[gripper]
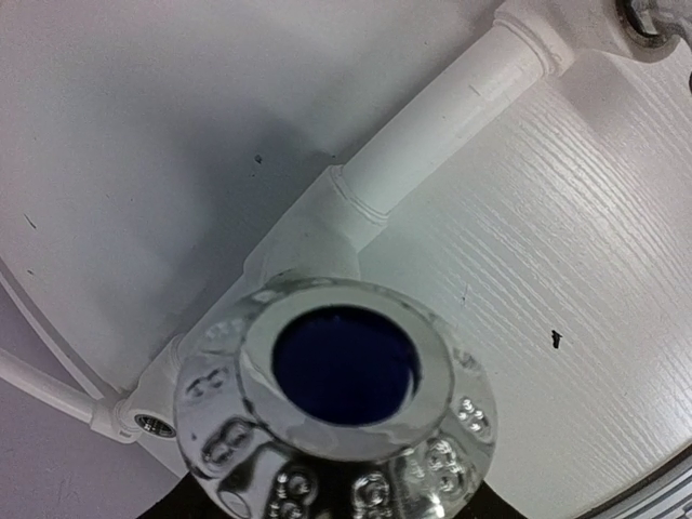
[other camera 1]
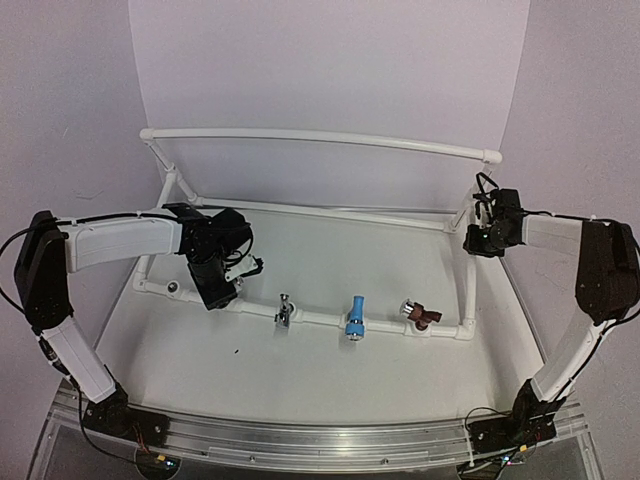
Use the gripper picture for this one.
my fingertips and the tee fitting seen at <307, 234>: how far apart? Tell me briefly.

I'd put it at 3.1 inches.

